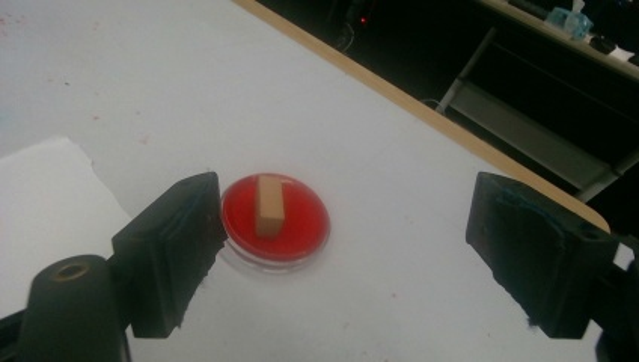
please estimate depth for point (134, 74)
Use a full sentence. -> Point (134, 74) lies at roughly 12.4 inches from the camera.
Find out if point (56, 201) is farther than 11 inches from the camera -> No
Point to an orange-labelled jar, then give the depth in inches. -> I can't tell, because I don't see any orange-labelled jar.
